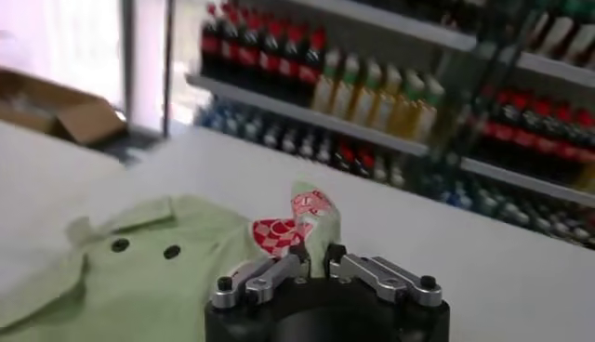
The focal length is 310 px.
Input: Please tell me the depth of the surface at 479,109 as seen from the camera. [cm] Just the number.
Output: 88.9
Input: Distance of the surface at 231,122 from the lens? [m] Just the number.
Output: 1.193
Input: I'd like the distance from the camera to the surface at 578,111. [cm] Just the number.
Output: 106.5
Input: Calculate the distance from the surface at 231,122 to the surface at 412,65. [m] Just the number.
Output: 0.756
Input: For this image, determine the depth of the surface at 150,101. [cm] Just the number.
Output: 185.3
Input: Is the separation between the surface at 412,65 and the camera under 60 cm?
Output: No
